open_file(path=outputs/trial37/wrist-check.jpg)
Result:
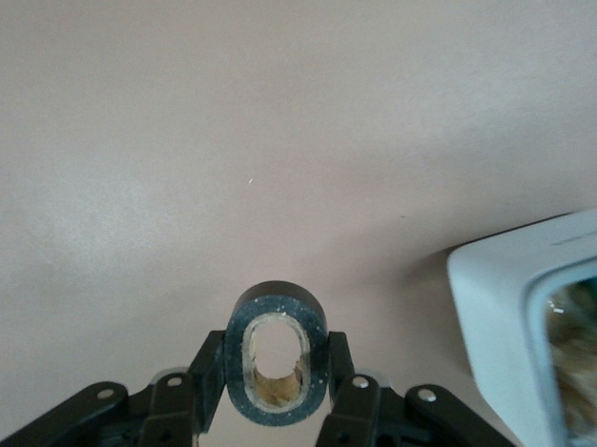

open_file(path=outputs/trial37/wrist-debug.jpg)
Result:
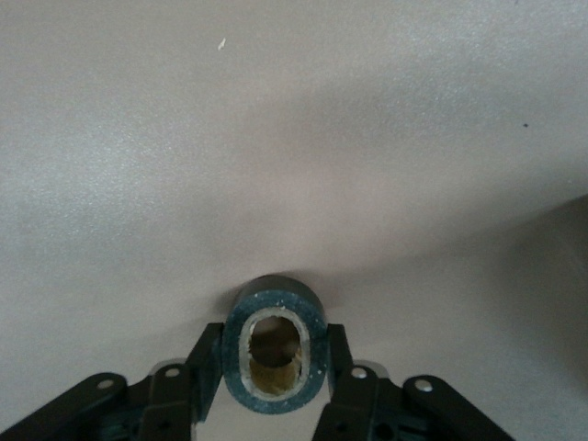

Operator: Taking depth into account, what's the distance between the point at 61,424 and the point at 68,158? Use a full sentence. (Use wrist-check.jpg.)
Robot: The 3D distance between the point at 61,424 and the point at 68,158 comes to 10.3 inches.
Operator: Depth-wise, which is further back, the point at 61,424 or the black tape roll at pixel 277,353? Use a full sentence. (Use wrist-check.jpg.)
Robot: Between the black tape roll at pixel 277,353 and the point at 61,424, the one that lies farther from the camera is the black tape roll at pixel 277,353.
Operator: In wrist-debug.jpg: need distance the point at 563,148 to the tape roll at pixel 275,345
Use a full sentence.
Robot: The direct distance between the point at 563,148 and the tape roll at pixel 275,345 works out to 6.0 inches.
